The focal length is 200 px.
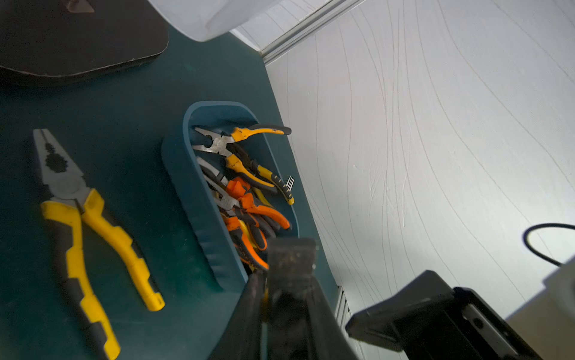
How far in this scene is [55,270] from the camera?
14.7 cm

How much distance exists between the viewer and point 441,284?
143 mm

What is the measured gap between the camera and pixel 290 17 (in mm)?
530

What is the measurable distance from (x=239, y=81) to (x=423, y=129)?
0.458 metres

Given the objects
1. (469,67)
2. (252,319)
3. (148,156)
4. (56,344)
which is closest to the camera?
(252,319)

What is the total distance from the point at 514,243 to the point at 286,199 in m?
0.546

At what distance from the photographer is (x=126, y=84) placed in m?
0.233

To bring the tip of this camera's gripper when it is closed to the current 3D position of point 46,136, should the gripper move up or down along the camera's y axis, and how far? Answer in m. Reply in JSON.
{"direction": "up", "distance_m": 0.077}

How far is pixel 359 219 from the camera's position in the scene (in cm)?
59.6

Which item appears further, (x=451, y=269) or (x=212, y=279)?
(x=451, y=269)

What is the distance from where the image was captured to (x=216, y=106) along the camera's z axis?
0.263 m

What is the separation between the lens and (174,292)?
216 millimetres

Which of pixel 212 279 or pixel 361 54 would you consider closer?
pixel 212 279

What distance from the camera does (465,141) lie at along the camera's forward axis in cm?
47.2

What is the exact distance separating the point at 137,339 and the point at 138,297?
1.24 inches

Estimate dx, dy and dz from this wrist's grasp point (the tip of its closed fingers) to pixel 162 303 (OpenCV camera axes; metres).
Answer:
(-0.115, 0.064, 0.095)

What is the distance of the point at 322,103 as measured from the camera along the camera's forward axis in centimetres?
59.2

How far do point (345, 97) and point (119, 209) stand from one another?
549mm

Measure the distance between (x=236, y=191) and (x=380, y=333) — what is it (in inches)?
8.39

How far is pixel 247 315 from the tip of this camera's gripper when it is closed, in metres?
0.031

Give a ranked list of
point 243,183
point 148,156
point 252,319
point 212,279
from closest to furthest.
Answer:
point 252,319 → point 148,156 → point 212,279 → point 243,183

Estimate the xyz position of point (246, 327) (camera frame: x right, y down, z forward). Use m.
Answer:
(-0.012, 0.045, 0.063)

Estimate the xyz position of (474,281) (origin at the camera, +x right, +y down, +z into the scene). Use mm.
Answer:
(474, 250, 499)

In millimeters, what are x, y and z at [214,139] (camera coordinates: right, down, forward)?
(-101, -47, 292)

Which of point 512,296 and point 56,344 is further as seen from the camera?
point 512,296

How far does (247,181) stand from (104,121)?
0.593 ft

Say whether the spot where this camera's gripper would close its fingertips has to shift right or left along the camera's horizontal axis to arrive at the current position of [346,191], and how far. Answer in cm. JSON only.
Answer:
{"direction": "right", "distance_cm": 18.6}
